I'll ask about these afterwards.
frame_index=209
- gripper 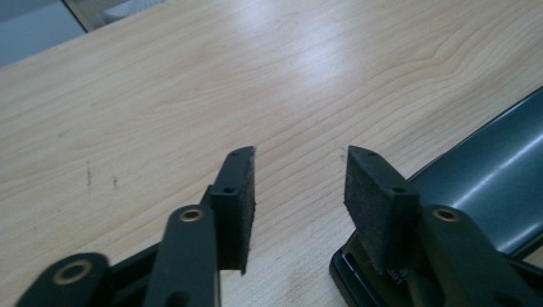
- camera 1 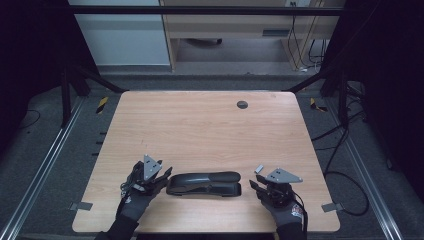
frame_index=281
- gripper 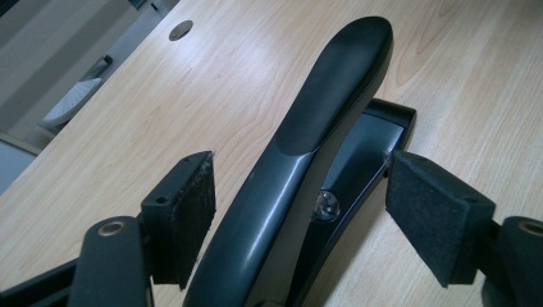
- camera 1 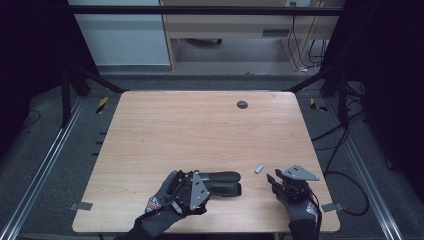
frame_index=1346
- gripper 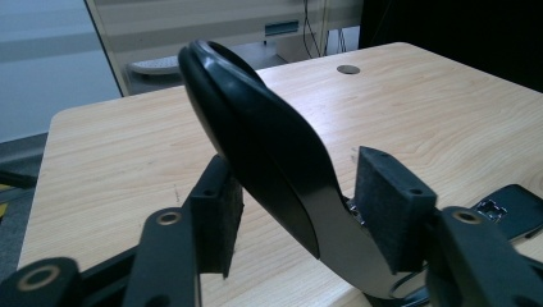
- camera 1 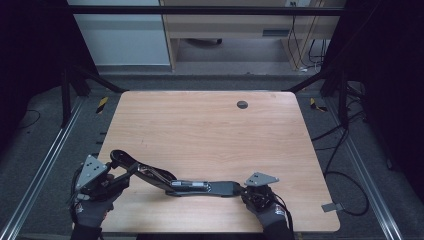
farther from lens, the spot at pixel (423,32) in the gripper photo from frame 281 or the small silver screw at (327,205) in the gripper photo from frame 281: The spot at pixel (423,32) in the gripper photo from frame 281
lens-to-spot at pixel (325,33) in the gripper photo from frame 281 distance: 318mm
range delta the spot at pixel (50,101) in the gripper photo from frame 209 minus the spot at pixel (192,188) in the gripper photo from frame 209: 101mm
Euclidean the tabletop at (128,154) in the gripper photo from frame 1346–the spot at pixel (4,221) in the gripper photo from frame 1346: 1039mm
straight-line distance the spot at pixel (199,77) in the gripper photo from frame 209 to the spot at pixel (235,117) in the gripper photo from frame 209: 78mm
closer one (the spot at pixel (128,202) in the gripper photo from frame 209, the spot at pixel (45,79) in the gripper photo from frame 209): The spot at pixel (128,202) in the gripper photo from frame 209
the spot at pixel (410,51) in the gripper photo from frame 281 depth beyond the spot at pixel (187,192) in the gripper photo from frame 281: 181mm
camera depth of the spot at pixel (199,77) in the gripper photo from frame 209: 288mm
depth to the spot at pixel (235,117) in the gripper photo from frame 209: 244mm
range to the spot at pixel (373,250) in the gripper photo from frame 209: 83mm
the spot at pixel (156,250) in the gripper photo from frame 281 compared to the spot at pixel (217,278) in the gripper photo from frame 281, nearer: The spot at pixel (156,250) in the gripper photo from frame 281
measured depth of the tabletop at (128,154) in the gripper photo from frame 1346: 377mm
